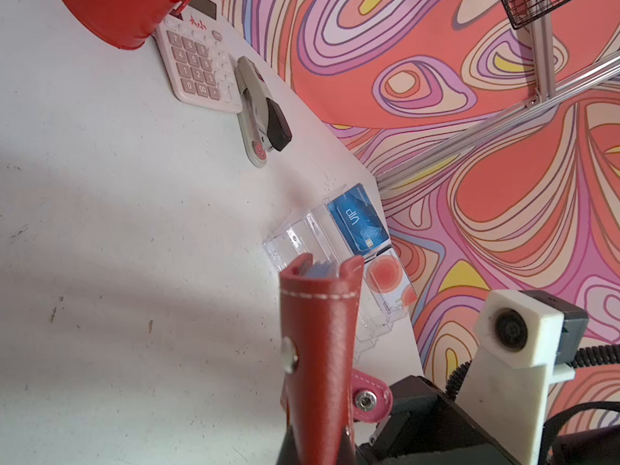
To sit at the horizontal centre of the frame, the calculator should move right.
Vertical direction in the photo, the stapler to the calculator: up.
